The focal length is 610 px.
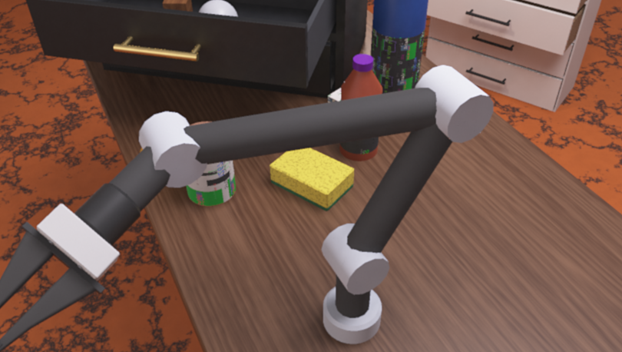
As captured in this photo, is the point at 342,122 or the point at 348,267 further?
the point at 348,267

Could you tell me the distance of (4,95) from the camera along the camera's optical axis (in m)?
2.451

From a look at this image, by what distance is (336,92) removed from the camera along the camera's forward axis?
3.366 ft

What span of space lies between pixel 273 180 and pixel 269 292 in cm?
21.2

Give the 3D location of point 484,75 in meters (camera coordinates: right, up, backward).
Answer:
(0.672, 0.389, -2.373)

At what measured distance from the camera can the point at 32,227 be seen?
0.553 meters

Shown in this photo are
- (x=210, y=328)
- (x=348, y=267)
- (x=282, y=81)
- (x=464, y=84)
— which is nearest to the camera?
(x=464, y=84)

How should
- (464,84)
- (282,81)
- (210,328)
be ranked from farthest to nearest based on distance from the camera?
(282,81)
(210,328)
(464,84)

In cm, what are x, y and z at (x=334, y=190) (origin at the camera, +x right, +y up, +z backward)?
(3.5, -2.1, -90.3)

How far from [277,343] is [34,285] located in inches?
48.64

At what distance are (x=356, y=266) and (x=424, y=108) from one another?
0.183 metres

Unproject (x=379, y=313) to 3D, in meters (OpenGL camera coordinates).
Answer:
(0.083, -0.166, -0.737)

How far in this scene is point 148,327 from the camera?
1618mm

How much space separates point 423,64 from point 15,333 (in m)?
0.918

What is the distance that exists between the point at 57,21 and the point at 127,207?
0.509 meters

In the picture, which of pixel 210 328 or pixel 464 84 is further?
pixel 210 328

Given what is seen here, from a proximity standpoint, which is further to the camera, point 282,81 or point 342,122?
point 282,81

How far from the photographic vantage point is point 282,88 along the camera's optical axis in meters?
1.132

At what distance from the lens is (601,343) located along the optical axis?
739mm

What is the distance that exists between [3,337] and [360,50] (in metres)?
0.913

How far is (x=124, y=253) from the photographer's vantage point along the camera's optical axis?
181.5cm

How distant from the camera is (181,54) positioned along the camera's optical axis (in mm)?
889

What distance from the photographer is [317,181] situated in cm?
90.9
